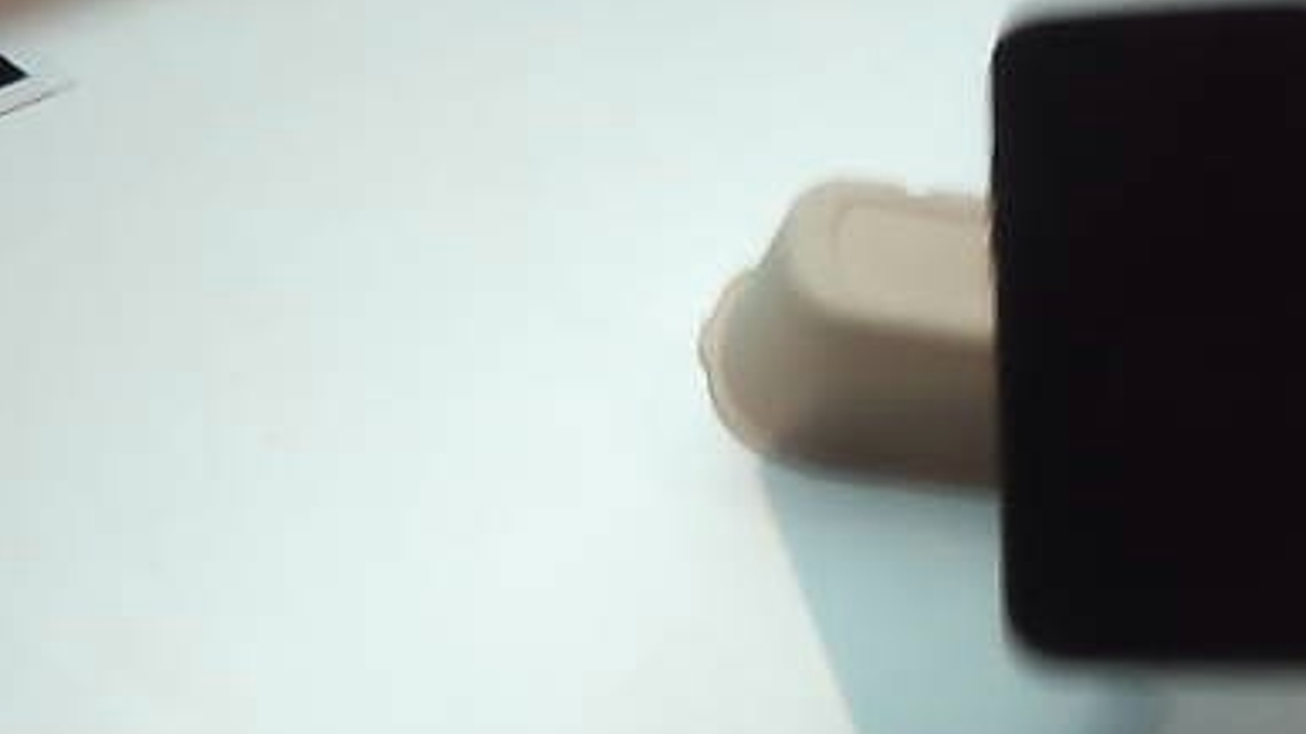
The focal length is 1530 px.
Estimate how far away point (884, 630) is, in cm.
44.9
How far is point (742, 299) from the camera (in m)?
0.517
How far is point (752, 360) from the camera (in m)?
0.506
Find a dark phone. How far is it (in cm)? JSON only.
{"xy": [1192, 434], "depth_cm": 34.6}
